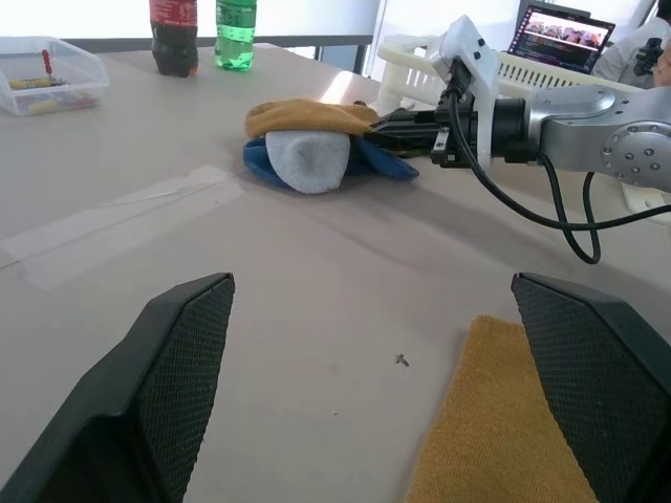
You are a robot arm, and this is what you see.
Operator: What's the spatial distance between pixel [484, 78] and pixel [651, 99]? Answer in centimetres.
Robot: 11.4 cm
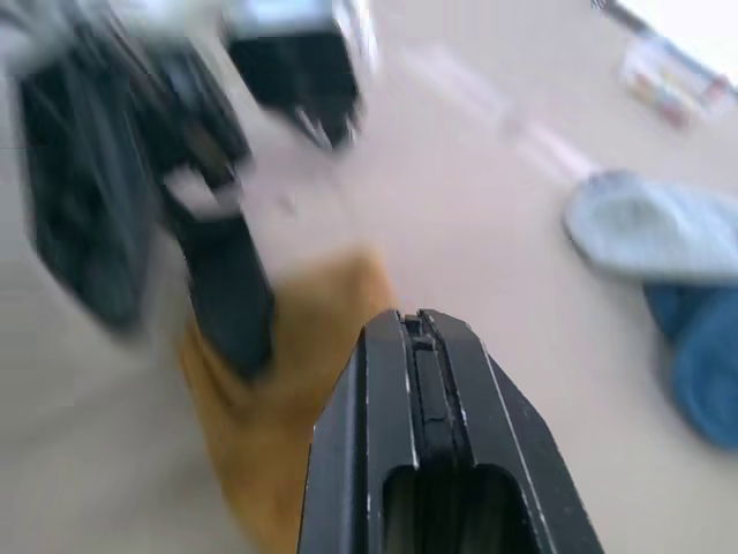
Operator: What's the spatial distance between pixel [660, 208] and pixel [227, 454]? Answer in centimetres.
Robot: 27.1 cm
